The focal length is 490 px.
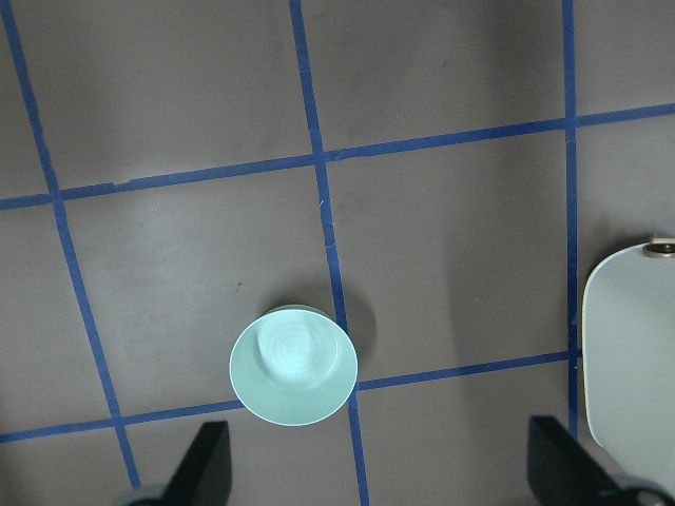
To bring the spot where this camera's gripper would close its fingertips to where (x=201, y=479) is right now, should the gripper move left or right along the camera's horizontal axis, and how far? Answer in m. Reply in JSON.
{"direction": "left", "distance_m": 0.045}

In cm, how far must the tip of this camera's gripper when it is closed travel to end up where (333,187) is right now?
32.2

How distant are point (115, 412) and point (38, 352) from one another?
9.7 cm

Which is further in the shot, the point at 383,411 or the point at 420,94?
the point at 383,411

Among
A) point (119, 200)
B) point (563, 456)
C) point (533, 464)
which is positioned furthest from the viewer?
point (119, 200)

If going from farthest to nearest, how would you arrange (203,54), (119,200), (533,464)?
(119,200) → (203,54) → (533,464)

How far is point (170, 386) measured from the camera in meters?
0.50

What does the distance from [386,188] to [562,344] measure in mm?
252

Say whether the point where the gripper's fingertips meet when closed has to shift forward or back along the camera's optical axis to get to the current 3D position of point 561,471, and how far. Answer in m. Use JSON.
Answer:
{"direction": "back", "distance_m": 0.036}

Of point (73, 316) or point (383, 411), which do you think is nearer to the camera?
point (73, 316)

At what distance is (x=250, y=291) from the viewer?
47.9 centimetres

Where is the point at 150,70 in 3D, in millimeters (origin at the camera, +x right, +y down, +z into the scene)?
(-169, -157, 424)

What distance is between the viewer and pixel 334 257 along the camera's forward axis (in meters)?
0.47

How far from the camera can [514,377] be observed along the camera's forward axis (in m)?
0.52

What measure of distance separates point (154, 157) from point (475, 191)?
300mm

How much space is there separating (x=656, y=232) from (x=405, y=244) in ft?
0.83

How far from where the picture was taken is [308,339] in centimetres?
49.3

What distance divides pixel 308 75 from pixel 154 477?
44.9 centimetres

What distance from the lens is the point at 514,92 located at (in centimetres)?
44.5

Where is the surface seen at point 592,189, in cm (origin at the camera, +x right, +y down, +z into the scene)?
(24.0, -5.9, 47.1)

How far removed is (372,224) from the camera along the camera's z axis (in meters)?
0.47

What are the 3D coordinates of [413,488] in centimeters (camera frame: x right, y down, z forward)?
(7.9, 26.9, 54.8)

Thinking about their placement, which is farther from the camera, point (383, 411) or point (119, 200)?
point (383, 411)

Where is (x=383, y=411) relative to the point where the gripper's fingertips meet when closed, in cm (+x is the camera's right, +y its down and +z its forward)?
(3.1, 11.3, 36.1)

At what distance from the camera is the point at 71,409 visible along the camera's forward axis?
502 mm

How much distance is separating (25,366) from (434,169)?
44.9cm

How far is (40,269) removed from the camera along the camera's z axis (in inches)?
18.24
